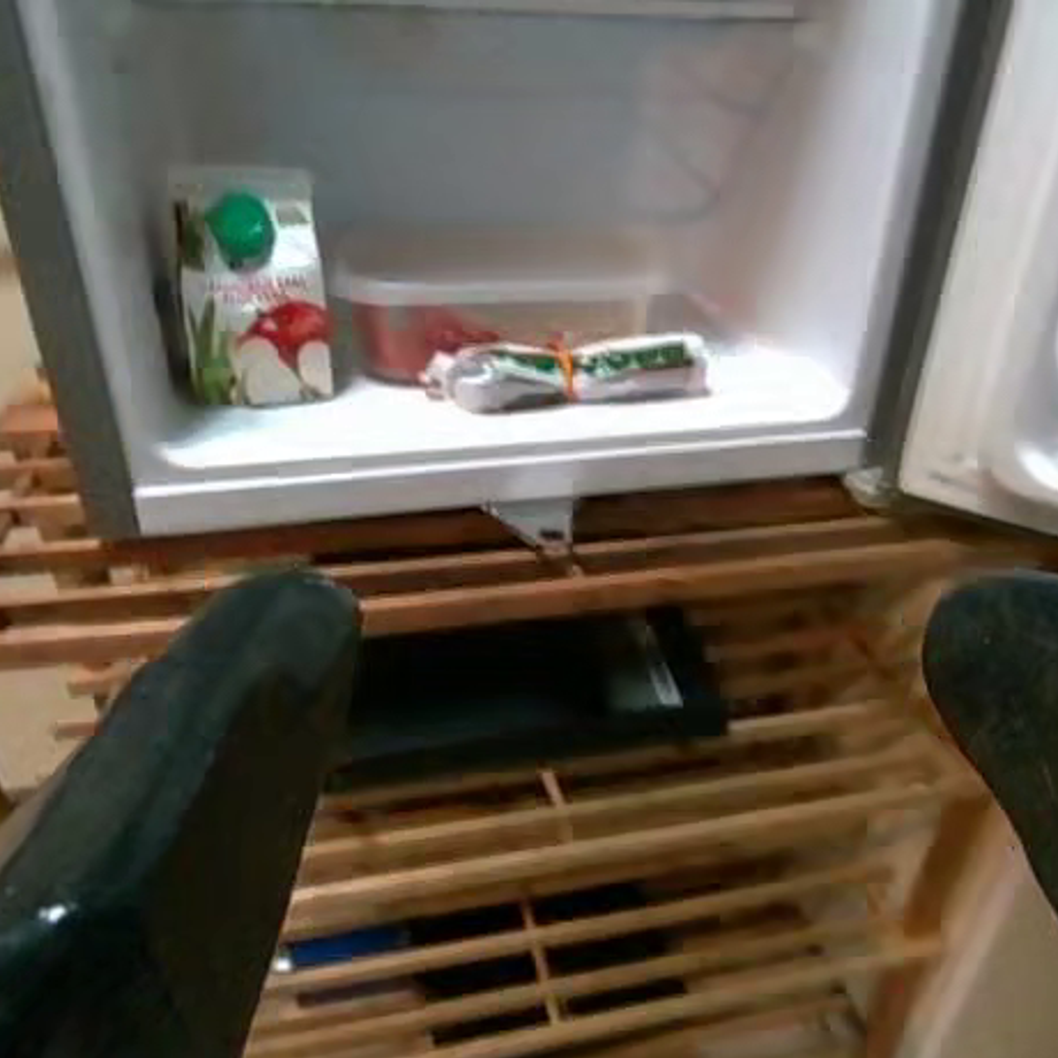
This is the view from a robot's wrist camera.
1. Where in the image do you see a wrapped green packet, and how far from the camera (in centimetres)?
(x=569, y=371), 48.4 centimetres
2. From end to end, how long is the juice carton at (x=244, y=281)?
roughly 11.4 centimetres
